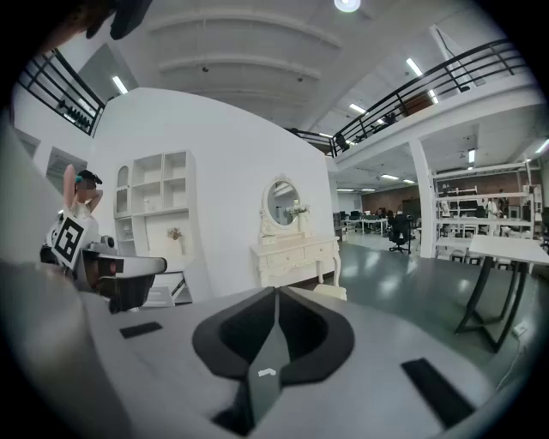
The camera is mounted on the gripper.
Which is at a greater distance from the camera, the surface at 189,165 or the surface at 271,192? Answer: the surface at 271,192
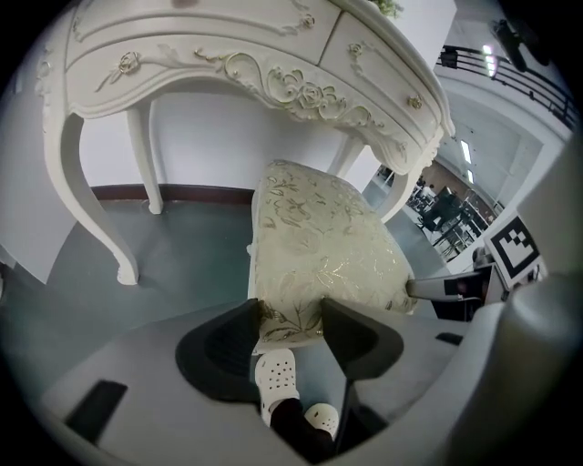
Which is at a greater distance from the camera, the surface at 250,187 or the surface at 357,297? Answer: the surface at 250,187
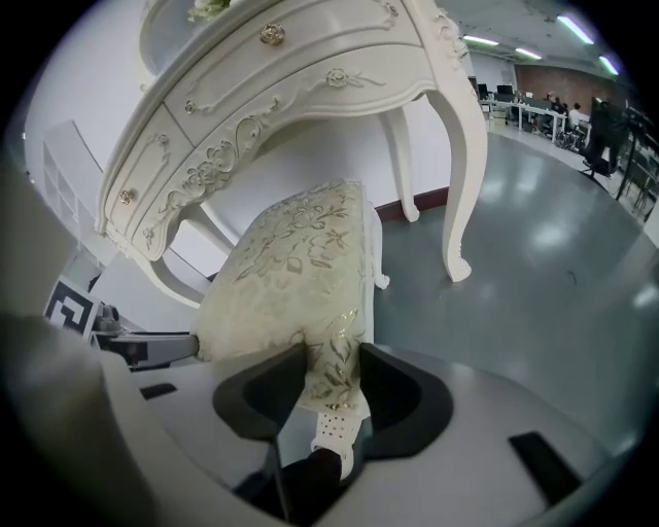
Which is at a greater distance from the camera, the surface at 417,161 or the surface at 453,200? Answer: the surface at 417,161
